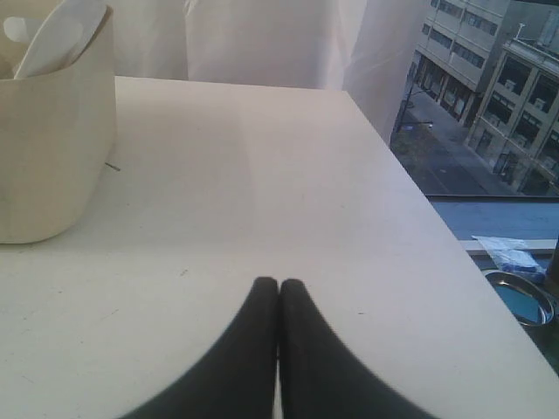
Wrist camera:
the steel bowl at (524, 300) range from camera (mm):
1078
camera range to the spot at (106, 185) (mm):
423
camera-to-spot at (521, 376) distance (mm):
295
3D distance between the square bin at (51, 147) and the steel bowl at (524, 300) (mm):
1126
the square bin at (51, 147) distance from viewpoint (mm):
321
